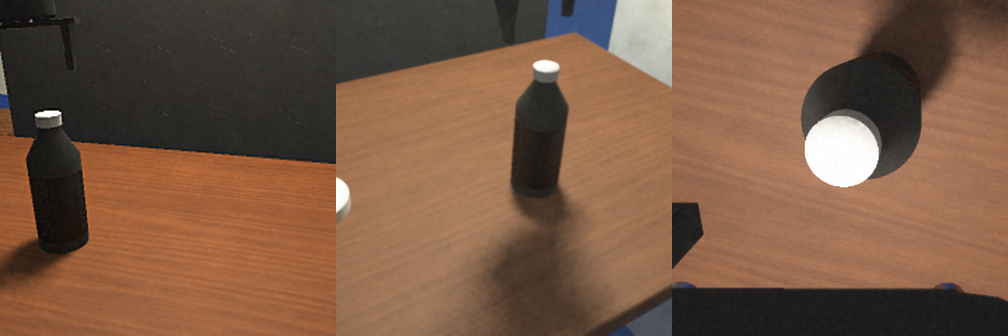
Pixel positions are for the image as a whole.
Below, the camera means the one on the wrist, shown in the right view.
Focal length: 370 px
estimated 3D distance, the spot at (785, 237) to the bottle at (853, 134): 25.0 centimeters
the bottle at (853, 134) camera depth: 14.9 centimeters
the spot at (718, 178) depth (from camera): 37.1 centimeters
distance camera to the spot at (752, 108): 34.1 centimeters
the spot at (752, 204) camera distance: 37.4 centimeters
